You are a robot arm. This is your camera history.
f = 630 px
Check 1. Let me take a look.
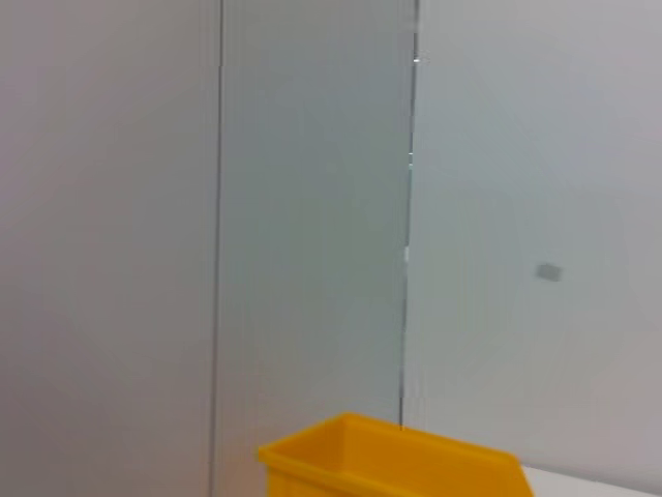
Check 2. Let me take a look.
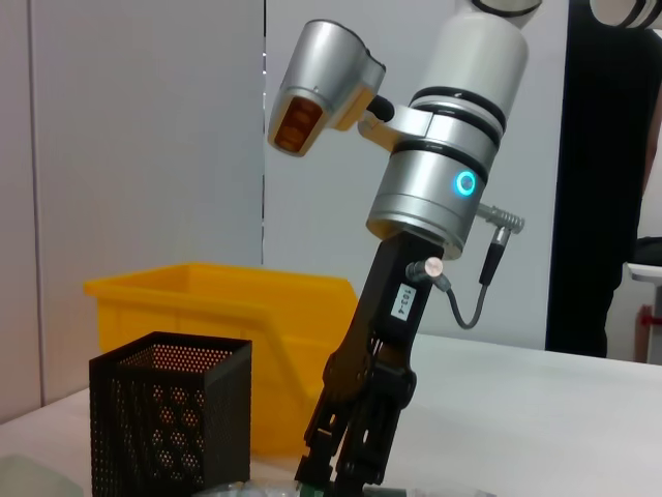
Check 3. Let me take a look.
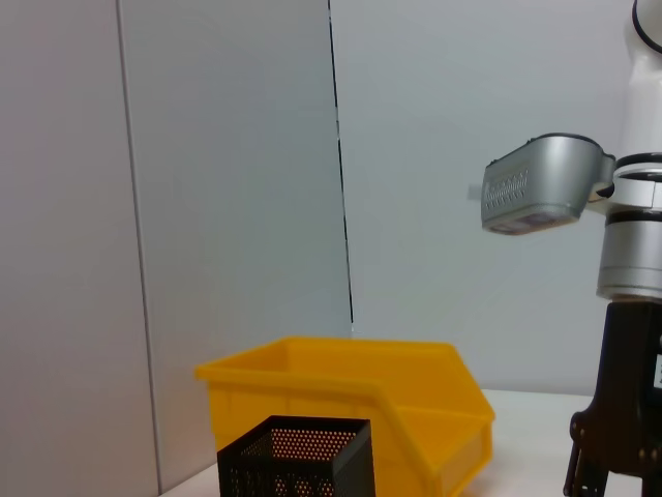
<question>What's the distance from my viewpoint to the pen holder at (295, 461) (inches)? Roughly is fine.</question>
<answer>13</answer>
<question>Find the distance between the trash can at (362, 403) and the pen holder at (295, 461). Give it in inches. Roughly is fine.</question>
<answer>5</answer>
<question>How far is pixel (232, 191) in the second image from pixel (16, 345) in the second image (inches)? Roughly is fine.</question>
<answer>14</answer>
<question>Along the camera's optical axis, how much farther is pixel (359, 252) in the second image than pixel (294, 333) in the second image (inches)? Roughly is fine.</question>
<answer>12</answer>
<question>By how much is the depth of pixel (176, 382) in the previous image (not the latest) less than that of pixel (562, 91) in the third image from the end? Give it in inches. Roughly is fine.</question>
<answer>18</answer>
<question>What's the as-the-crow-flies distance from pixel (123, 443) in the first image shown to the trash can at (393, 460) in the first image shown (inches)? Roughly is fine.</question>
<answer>10</answer>
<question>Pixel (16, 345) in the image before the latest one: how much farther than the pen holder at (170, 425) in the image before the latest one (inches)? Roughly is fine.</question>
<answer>8</answer>
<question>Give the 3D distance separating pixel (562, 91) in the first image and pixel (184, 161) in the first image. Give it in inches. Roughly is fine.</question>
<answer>20</answer>
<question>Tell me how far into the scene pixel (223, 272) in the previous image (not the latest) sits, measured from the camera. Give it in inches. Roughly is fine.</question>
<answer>25</answer>
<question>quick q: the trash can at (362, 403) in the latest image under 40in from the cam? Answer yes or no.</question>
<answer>Yes.</answer>
